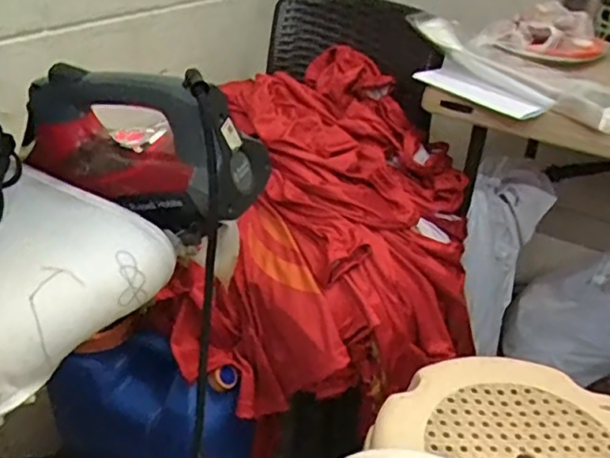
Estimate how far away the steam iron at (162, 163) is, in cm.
58.6
